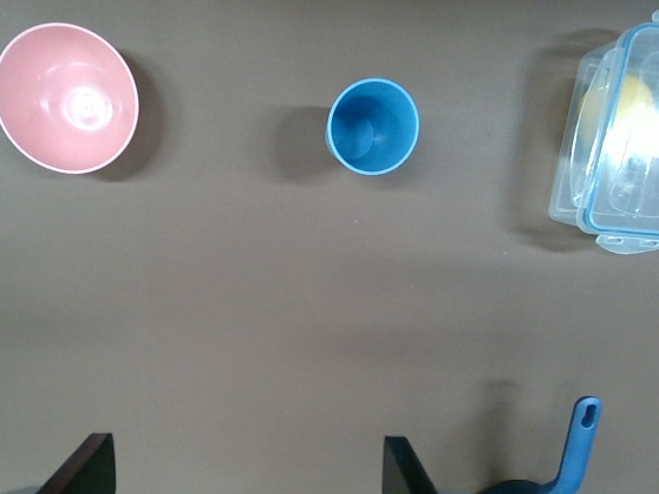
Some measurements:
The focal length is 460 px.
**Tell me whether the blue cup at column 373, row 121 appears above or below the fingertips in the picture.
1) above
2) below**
1)

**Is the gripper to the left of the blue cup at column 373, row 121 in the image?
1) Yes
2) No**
1)

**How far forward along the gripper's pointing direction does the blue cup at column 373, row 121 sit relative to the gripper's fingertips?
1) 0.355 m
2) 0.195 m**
1)

